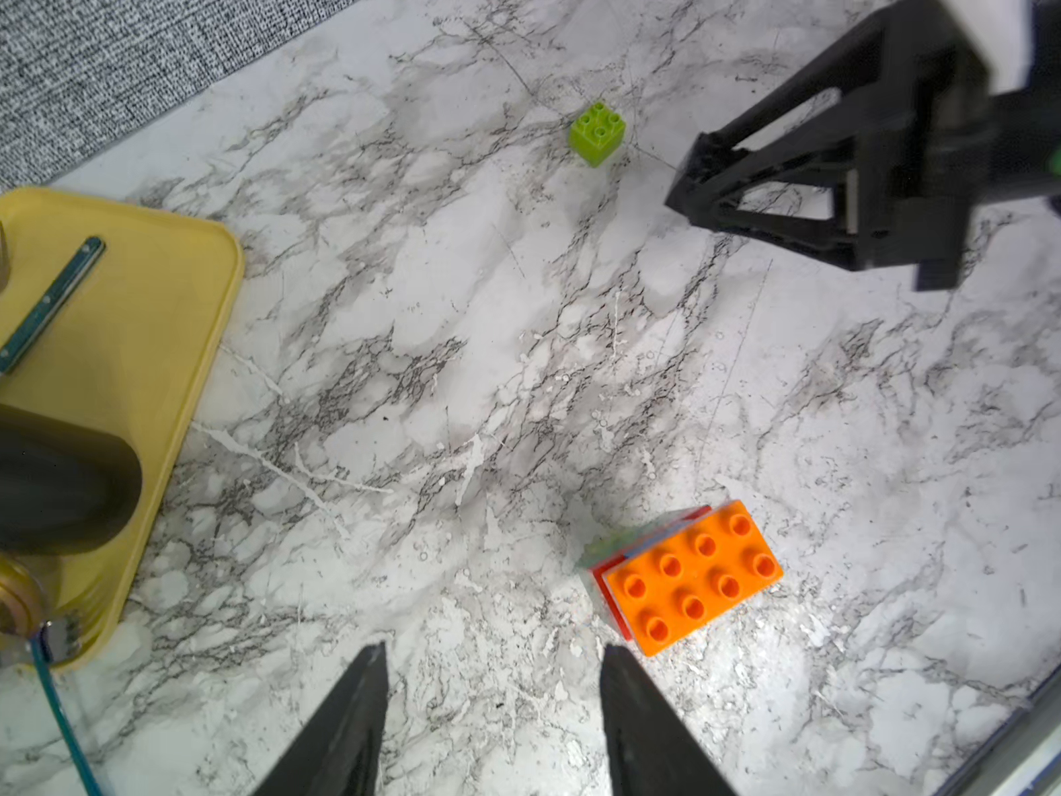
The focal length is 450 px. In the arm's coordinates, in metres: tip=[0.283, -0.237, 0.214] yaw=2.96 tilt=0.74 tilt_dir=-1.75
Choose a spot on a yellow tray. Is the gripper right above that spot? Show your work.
Yellow tray: pixel (140, 293)
Going straight down, the gripper lands at: (486, 584)
Error right in the image ≈ -0.253 m
Error up in the image ≈ 0.189 m
Image right, in the arm's axes = (cos(yaw), sin(yaw)) = (cos(2.96), sin(2.96)) = (-0.984, 0.181)
Image up, in the arm's axes = (-sin(yaw), cos(yaw)) = (-0.181, -0.984)
Move = error right * image right + error up * image up = -0.253 * (-0.984, 0.181) + 0.189 * (-0.181, -0.984) = (0.215, -0.232) m
Target = tip + move = (0.283, -0.237) + (0.215, -0.232) = (0.498, -0.469) m
Length of the move = sqrt(0.215^2 + (-0.232)^2) = 0.316 m
Lined up (within 0.02 m)? 0.316 >= 0.02, so no
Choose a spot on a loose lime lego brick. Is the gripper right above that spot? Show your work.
Loose lime lego brick: pixel (598, 133)
Going straight down, the gripper lands at: (486, 584)
Error right in the image ≈ 0.086 m
Error up in the image ≈ 0.301 m
Image right, in the arm's axes = (cos(yaw), sin(yaw)) = (cos(2.96), sin(2.96)) = (-0.984, 0.181)
Image up, in the arm's axes = (-sin(yaw), cos(yaw)) = (-0.181, -0.984)
Move = error right * image right + error up * image up = 0.086 * (-0.984, 0.181) + 0.301 * (-0.181, -0.984) = (-0.139, -0.281) m
Target = tip + move = (0.283, -0.237) + (-0.139, -0.281) = (0.144, -0.518) m
Length of the move = sqrt((-0.139)^2 + (-0.281)^2) = 0.313 m
Lined up (within 0.02 m)? 0.313 >= 0.02, so no
